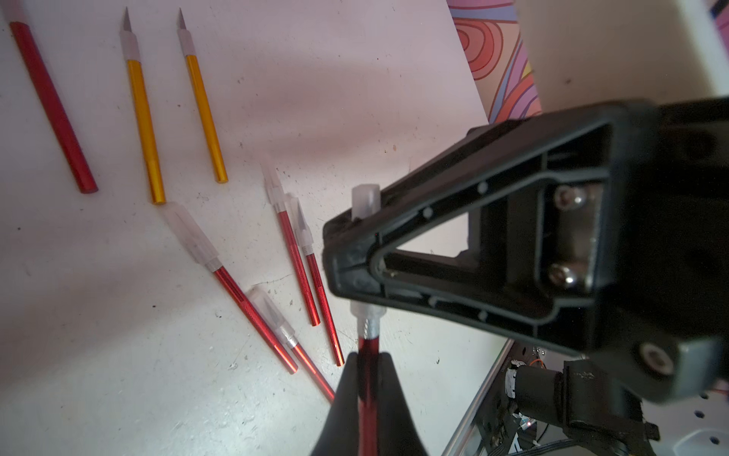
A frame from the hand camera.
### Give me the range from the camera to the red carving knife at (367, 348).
3.5 in

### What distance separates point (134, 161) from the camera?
6.5 in

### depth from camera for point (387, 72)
13.7 in

